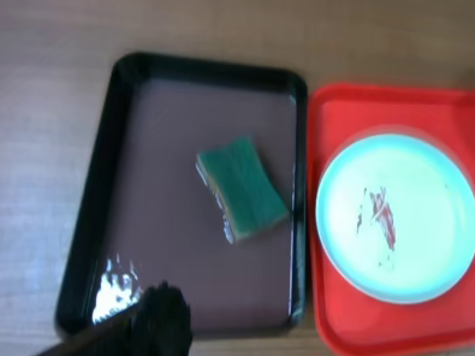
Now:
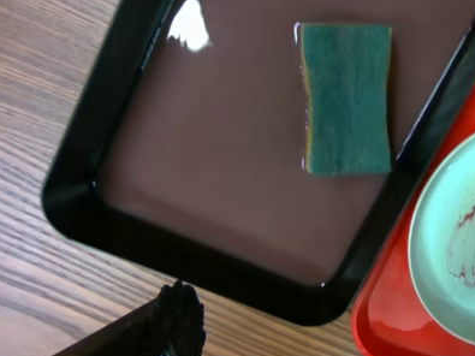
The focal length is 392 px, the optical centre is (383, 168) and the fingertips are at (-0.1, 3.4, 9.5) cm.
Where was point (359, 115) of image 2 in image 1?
[252, 187]
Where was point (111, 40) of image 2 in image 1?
[83, 207]
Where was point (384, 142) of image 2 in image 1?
[276, 197]
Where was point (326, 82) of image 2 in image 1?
[224, 177]
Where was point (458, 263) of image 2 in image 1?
[373, 258]
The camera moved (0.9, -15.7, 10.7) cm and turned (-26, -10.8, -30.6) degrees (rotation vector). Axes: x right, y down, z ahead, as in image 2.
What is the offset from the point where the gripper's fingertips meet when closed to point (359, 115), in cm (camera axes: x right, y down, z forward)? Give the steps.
In image 1: (252, 187)
Lens distortion: small
Without the rotation = (252, 187) rotated by (26, 10.8, 30.6) degrees = (376, -47)
Shift in y = -47 - 115 = -162 px
Pixels from centre = -47 - 168 = -215 px
Depth = (focal length * move down - pixels from centre * move ahead) / shift = (392 * (-15.7) - (-215) * 10.7) / (-162) = (-6154.4 - (-2300.5)) / (-162) = -3853.9 / (-162) = 23.8 cm
Right of the camera = (x - centre x) * depth / focal length = (359 - 383) * 23.8 / 392 = -1.5 cm
Down from the camera = (y - centre y) * depth / focal length = (115 - 168) * 23.8 / 392 = -3.2 cm
From the fingertips = (right, down, depth) - fingertips = (-1.5, -3.2, 23.8) - (-0.1, 3.4, 9.5) = (-1.4, -6.6, 14.3) cm
Between the fingers? no
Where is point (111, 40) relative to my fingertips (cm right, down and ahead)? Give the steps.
In image 1: (83, 207)
Lens distortion: small
Without the rotation = (83, 207) rotated by (26, 10.8, 30.6) degrees = (220, -112)
Shift in y = -112 - 40 = -152 px
Pixels from centre = -112 - 168 = -280 px
Depth = (focal length * move down - pixels from centre * move ahead) / shift = (392 * (-15.7) - (-280) * 10.7) / (-152) = (-6154.4 - (-2996)) / (-152) = -3158.4 / (-152) = 20.8 cm
Right of the camera: about -14.7 cm
Down from the camera: about -6.9 cm
From the fingertips = (right, down, depth) - fingertips = (-14.7, -6.9, 20.8) - (-0.1, 3.4, 9.5) = (-14.6, -10.3, 11.3) cm
Between the fingers? no
